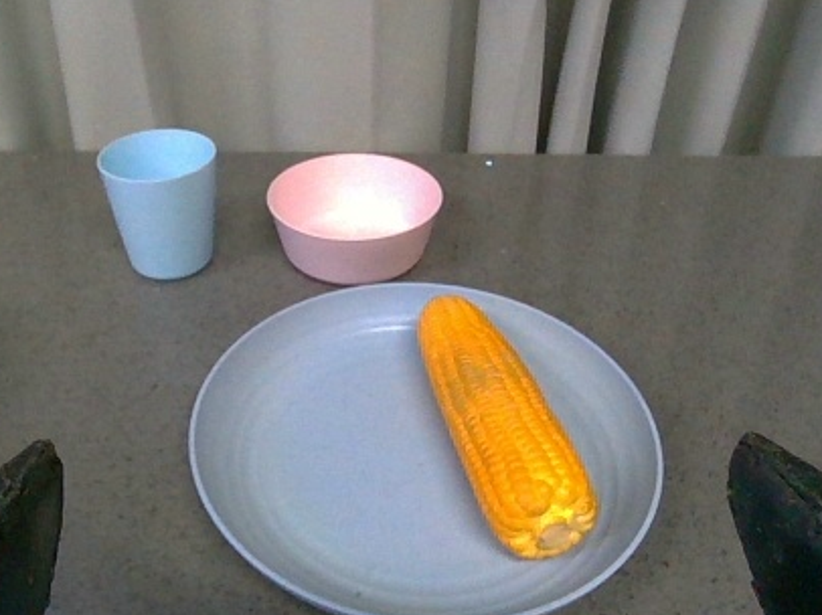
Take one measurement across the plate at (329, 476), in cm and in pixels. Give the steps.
Actual span ≈ 22.0 cm
Edge pixels: (191, 458), (661, 458)
Span in the image = 661 - 191 = 470 px
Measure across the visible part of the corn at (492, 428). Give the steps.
Actual span ≈ 4.5 cm
Edge pixels: (456, 446), (545, 402)
Span in the image = √((545 - 456)² + (446 - 402)²) = 99 px
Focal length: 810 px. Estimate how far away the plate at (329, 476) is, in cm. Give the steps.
Distance = focal length · actual span / span in the image = 810 · 22.0 / 470 = 37.9 cm
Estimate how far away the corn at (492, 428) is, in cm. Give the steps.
Distance = focal length · actual span / span in the image = 810 · 4.5 / 99 = 36.8 cm
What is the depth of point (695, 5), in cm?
65.0
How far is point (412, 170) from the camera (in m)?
0.581
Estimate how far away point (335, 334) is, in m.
0.472
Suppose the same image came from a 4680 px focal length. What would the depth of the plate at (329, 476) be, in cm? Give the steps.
Distance = focal length · actual span / span in the image = 4680 · 22.0 / 470 = 219.1 cm
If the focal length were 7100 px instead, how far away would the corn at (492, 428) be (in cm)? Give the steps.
Distance = focal length · actual span / span in the image = 7100 · 4.5 / 99 = 322.7 cm
